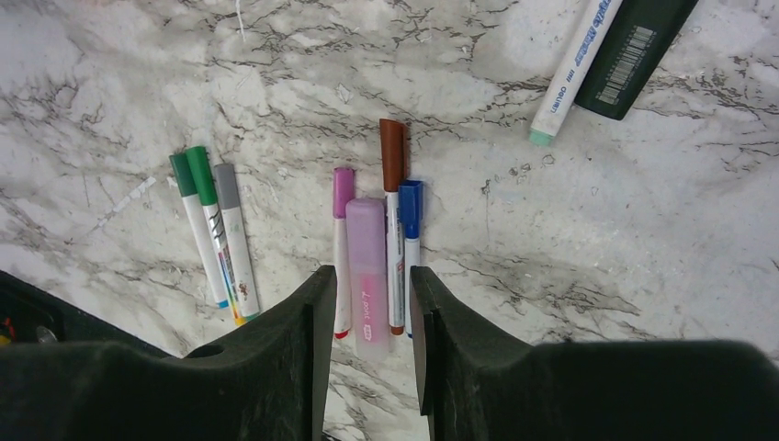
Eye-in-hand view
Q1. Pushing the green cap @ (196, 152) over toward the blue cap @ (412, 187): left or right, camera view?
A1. Right

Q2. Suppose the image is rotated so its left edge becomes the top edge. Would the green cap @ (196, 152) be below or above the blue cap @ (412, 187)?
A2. Above

